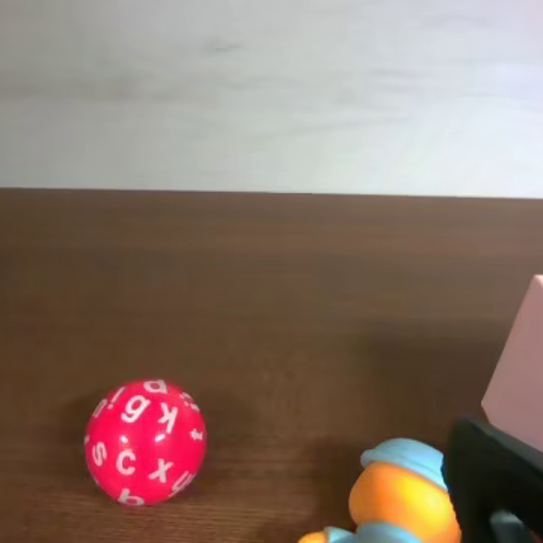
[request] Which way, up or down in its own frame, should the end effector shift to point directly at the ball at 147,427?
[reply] To aim directly at the ball at 147,427, the end effector must shift, in its own frame, down.
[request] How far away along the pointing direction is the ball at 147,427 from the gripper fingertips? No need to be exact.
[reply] Depth-wise, along the approach, the ball at 147,427 lies in front of the fingers by 11 cm.
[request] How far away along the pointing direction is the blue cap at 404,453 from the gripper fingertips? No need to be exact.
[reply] Depth-wise, along the approach, the blue cap at 404,453 lies in front of the fingers by 10 cm.
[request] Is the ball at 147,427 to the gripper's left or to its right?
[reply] Relative to my fingers, the ball at 147,427 is on my left.
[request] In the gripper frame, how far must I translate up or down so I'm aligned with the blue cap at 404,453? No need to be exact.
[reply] Measured in the wrist cam image, the blue cap at 404,453's vertical distance from the end effector's aim line is 11 cm down.
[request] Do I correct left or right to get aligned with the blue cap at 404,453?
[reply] For alignment with the blue cap at 404,453, the direction of travel is right.
